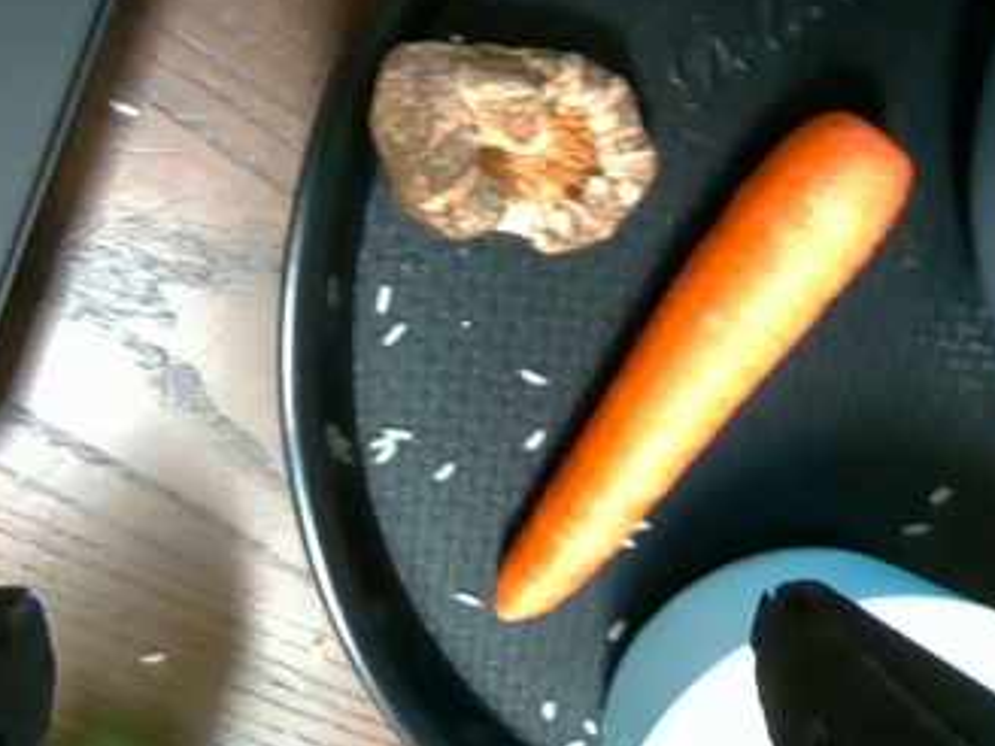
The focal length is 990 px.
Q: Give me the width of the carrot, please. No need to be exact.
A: 26 mm
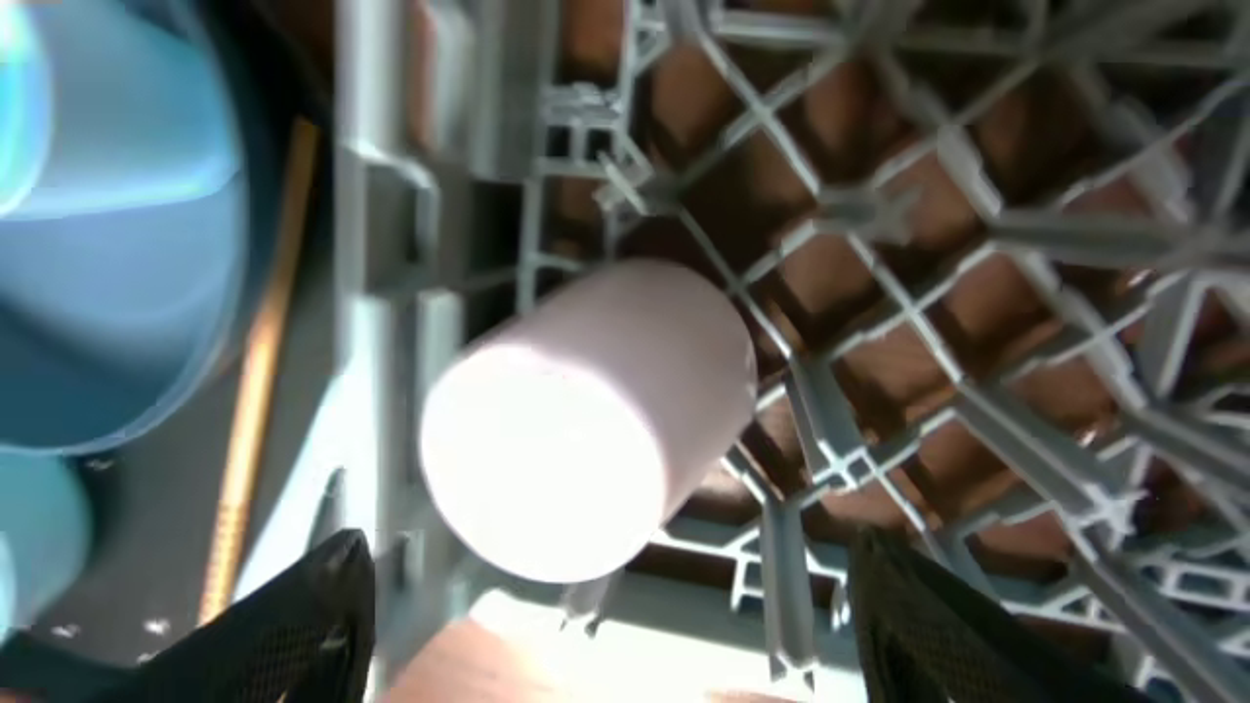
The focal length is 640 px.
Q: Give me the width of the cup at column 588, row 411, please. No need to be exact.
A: 53 mm
